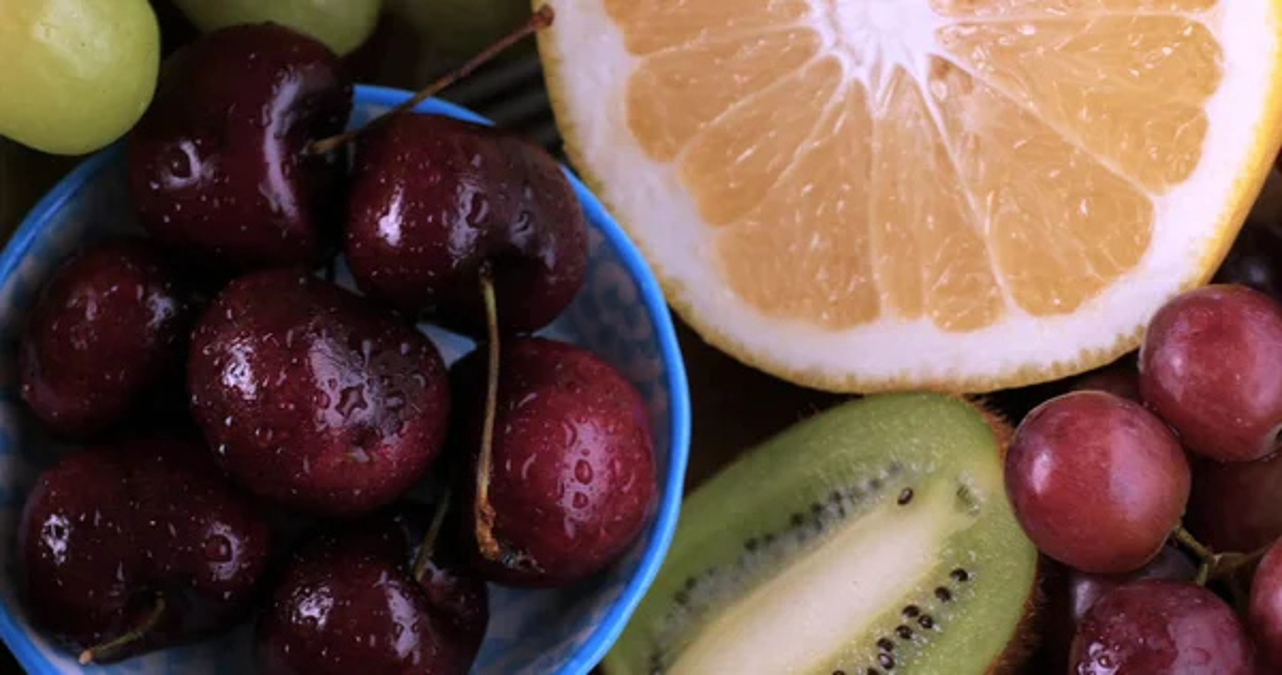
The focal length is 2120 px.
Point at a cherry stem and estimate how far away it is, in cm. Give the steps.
Pixel: (488, 424)
Edge pixels: (486, 556), (488, 263)
Apparent span = sqrt((488 - 486)^2 + (556 - 263)^2) = 293 px
Actual span: about 2.7 cm
Distance = focal length * actual span / apparent span = 2120 * 2.7 / 293 = 19.5 cm
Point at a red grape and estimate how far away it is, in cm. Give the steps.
Pixel: (1097, 481)
Edge pixels: (1030, 413), (1161, 547)
Apparent span = sqrt((1161 - 1030)^2 + (547 - 413)^2) = 187 px
Actual span: about 1.9 cm
Distance = focal length * actual span / apparent span = 2120 * 1.9 / 187 = 21.5 cm
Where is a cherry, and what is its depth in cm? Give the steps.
Pixel: (315, 394)
Edge pixels: (199, 321), (428, 466)
Apparent span = sqrt((428 - 199)^2 + (466 - 321)^2) = 271 px
Actual span: about 2.5 cm
Distance = focal length * actual span / apparent span = 2120 * 2.5 / 271 = 19.6 cm
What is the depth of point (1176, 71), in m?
0.240
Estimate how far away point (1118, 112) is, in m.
0.243
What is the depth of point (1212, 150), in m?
0.239
